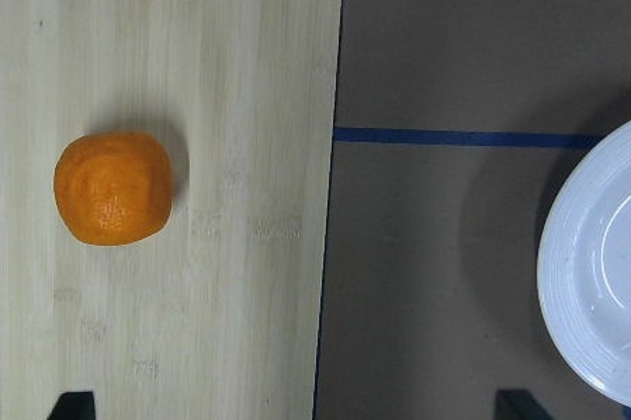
**To get to the orange at (111,177), what vertical direction in the photo does the round plate at (610,263) need to move in?**
up

**Seen from the wrist camera, is moving the orange at (111,177) toward the round plate at (610,263) a move to the right or to the left?**
right

**Toward the bamboo cutting board at (189,325): must the round plate at (610,263) shift left or right in the frame?**
left

**To get the bamboo cutting board at (189,325) to the orange at (111,177), which way does it have to go in the frame: down or up?**
up

